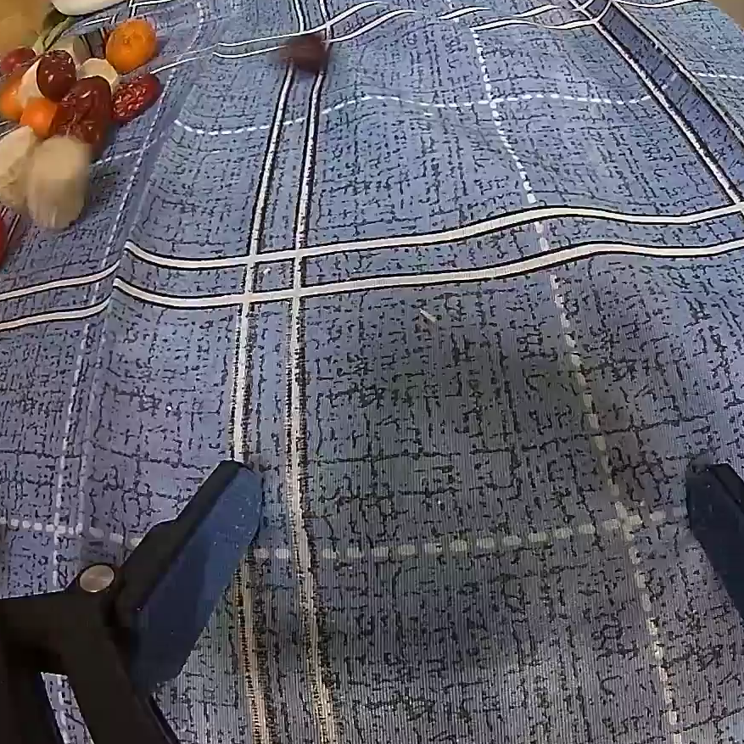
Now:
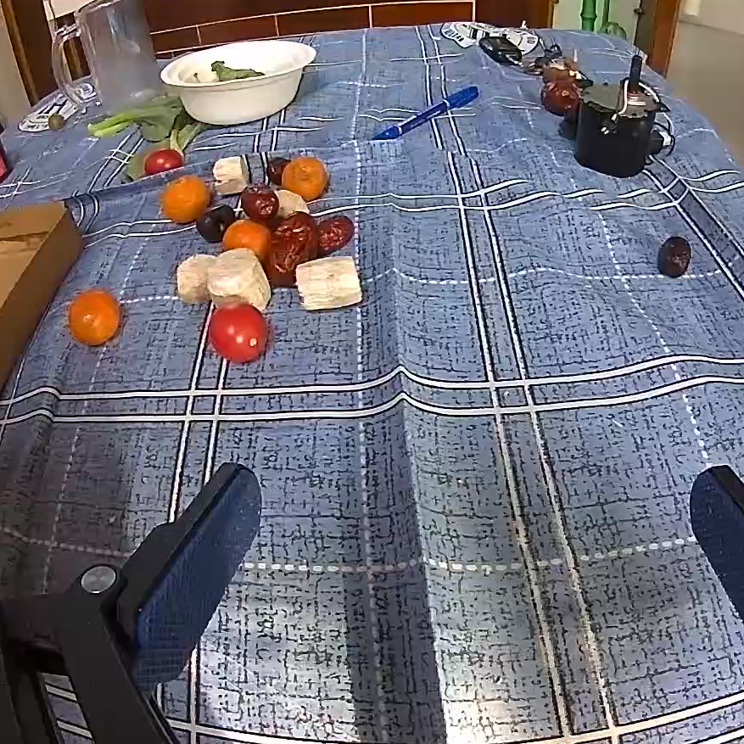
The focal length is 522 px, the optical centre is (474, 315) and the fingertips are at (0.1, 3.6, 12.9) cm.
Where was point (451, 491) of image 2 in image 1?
[155, 423]
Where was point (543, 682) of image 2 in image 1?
out of view
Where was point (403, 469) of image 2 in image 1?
[95, 388]
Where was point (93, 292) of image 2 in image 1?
out of view
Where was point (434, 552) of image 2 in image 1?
[104, 517]
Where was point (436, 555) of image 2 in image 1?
[107, 522]
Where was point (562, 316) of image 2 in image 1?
[376, 155]
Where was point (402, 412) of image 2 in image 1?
[112, 306]
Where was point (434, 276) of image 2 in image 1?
[231, 125]
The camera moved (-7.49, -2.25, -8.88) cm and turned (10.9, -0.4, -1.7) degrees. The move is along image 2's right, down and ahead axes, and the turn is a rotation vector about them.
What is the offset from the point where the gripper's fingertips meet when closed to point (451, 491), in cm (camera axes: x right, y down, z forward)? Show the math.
In image 1: (155, 423)
Lens distortion: too large to triangulate
Estimated depth ≈ 19.9 cm
Right of the camera ≈ -0.9 cm
Down from the camera ≈ 7.0 cm
Offset = (right, down, depth) - fingertips = (-0.9, 7.0, 19.9) - (0.1, 3.6, 12.9) = (-1.0, 3.4, 7.0) cm
Is that point where the fingertips would close? no
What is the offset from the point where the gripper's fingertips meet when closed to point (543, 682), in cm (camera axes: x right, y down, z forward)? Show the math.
In image 1: out of view, so can't triangulate
Estimated depth ≈ 14.6 cm
Right of the camera ≈ 2.4 cm
Down from the camera ≈ 12.6 cm
Offset = (right, down, depth) - fingertips = (2.4, 12.6, 14.6) - (0.1, 3.6, 12.9) = (2.3, 9.0, 1.7) cm
Is that point where the fingertips would close? no
